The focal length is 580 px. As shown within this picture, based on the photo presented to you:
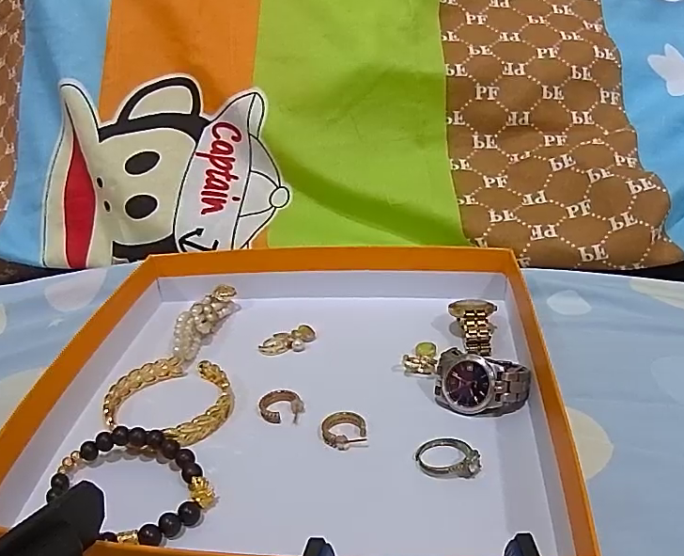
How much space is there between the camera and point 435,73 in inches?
16.79

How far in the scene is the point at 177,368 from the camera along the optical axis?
0.884 feet

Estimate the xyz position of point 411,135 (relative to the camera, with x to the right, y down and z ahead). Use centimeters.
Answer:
(4.9, -10.9, 43.4)

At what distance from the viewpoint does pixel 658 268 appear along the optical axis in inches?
14.14

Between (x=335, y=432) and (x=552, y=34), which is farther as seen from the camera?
(x=552, y=34)

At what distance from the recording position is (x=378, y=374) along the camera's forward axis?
0.850ft

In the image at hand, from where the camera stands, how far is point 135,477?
208 mm

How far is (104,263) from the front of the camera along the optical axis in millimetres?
455

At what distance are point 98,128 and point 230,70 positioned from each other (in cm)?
11.4

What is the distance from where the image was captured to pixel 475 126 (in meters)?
0.431

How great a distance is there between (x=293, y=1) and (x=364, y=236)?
21.7 centimetres

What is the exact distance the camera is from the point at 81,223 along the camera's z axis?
460 mm

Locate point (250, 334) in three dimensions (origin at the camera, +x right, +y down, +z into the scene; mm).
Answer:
(-47, 28, 299)

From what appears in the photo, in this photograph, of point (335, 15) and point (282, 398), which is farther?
point (335, 15)

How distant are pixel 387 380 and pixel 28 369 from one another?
20.0 cm

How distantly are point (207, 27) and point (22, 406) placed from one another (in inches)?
14.09

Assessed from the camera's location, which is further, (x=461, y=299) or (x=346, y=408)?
(x=461, y=299)

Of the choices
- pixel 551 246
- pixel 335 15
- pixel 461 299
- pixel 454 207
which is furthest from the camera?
pixel 335 15

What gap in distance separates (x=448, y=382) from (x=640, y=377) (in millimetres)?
94

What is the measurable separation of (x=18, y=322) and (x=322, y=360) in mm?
216

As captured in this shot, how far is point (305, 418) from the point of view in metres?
0.236

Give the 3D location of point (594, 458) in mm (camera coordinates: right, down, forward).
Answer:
(95, 66, 197)

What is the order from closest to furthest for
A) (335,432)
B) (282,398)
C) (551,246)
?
(335,432) → (282,398) → (551,246)
